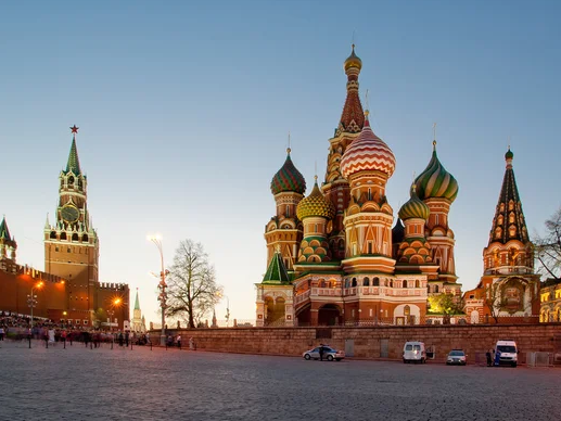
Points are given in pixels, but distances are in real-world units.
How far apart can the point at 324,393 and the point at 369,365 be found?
17.0m

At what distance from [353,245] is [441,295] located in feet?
33.8

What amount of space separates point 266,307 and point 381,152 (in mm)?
19410

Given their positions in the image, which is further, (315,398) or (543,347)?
(543,347)

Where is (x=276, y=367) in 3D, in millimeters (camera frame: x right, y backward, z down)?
(-178, -25823, 6539)

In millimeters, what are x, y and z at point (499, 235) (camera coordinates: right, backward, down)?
(24210, -67845, 2818)

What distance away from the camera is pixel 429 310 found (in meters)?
60.4

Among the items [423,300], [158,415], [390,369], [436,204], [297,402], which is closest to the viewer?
[158,415]

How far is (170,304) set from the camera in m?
58.5

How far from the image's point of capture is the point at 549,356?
3312cm

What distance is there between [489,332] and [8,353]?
26.3 meters

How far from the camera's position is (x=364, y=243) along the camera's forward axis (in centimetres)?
5987

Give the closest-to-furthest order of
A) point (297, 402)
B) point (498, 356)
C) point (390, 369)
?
point (297, 402)
point (390, 369)
point (498, 356)

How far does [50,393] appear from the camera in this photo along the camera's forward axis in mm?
12594

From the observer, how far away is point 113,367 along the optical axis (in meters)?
21.5

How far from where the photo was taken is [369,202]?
60294 mm

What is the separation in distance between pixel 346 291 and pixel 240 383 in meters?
44.0

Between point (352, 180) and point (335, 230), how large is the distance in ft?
25.7

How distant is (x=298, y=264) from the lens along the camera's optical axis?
210ft

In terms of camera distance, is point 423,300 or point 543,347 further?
point 423,300

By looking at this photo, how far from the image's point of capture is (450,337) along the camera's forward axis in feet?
125

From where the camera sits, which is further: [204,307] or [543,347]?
[204,307]

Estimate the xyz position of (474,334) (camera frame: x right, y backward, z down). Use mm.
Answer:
(11823, -37383, 7563)
